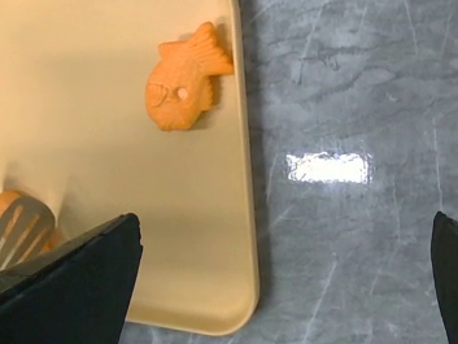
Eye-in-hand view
[request] Would it be wrong to say the gripper is to the left of the orange cookie located at column 179, row 90 in the wrist camera image?
[reply] yes
[request] If the right side of the image is trimmed away right up to the gripper, is the orange cookie located at column 179, row 90 removed?
[reply] no
[request] If I pad the canvas so the yellow tray located at column 12, row 72 ends up centred, which side needs the extra padding, left or right?
[reply] left
[request] If this photo were rotated 180 degrees, would the yellow tray located at column 12, row 72 end up right of centre?
[reply] yes
